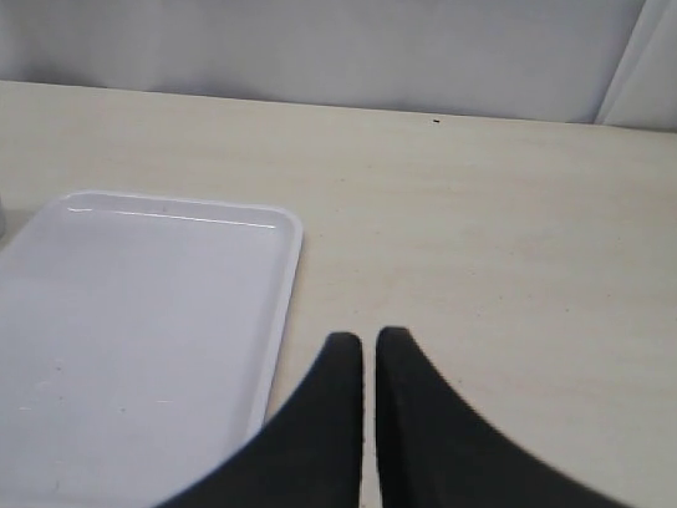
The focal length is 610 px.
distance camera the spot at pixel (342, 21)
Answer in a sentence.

The estimated depth of the spot at pixel (342, 21) from the camera is 0.642 metres.

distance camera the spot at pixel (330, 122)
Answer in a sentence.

The estimated depth of the spot at pixel (330, 122) from the camera is 0.665 metres.

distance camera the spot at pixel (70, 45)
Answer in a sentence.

The estimated depth of the spot at pixel (70, 45) from the camera is 0.686 metres.

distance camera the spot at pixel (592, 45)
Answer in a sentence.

The estimated depth of the spot at pixel (592, 45) from the camera is 0.637 metres.

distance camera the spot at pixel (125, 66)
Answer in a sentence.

The estimated depth of the spot at pixel (125, 66) from the camera is 0.697 metres.

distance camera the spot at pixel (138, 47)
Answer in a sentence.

The estimated depth of the spot at pixel (138, 47) from the camera is 0.681 metres.

